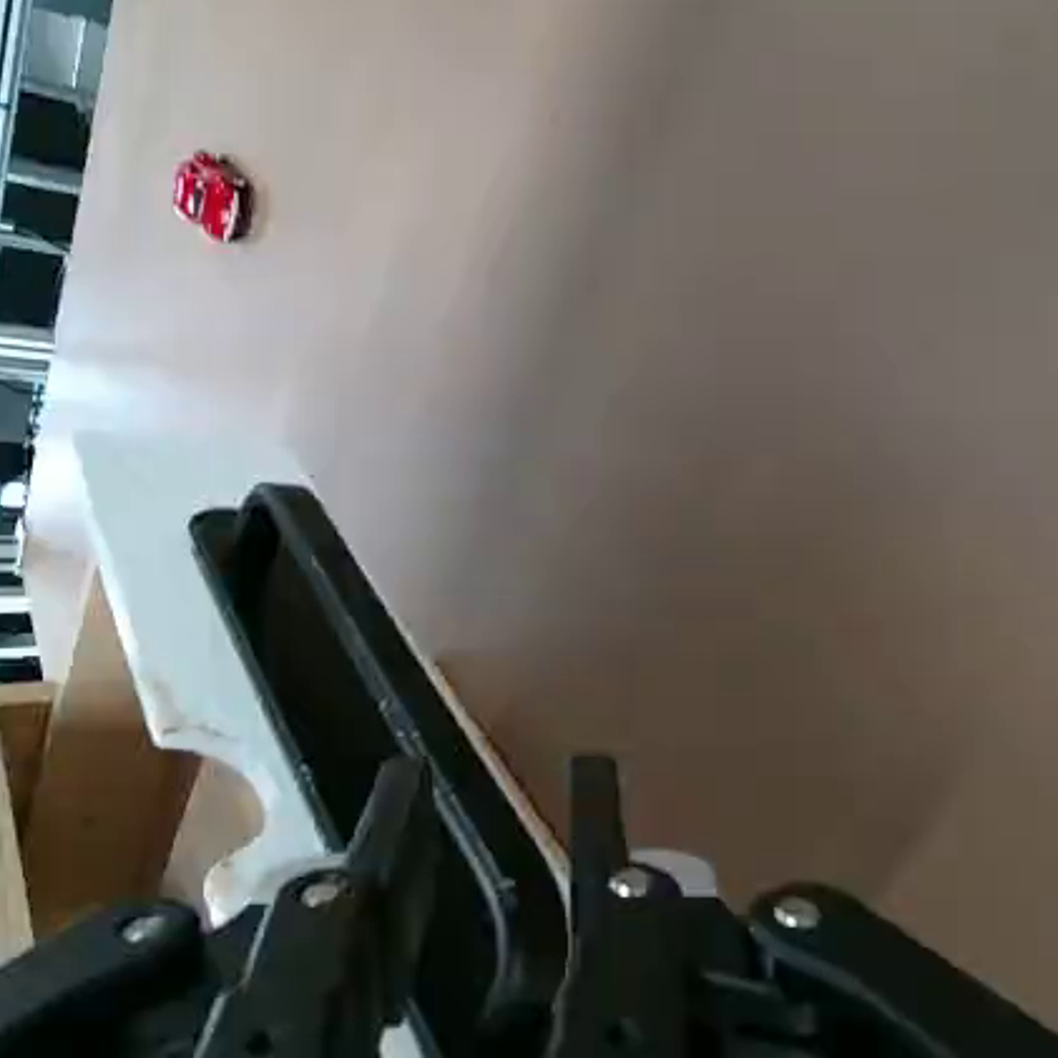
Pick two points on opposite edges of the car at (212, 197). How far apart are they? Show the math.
Physical span ≈ 5.0 cm
Endpoints: (195, 223), (233, 169)
Span in the image = √((233 - 195)² + (223 - 169)²) = 66 px
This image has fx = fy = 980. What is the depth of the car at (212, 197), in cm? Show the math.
Depth = focal length · physical span / span in the image = 980 · 5.0 / 66 = 74.2 cm
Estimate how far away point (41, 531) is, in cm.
128.3
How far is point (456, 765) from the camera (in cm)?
20.7
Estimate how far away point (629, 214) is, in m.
0.395
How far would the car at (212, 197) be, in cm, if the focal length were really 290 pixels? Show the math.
Depth = focal length · physical span / span in the image = 290 · 5.0 / 66 = 22.0 cm
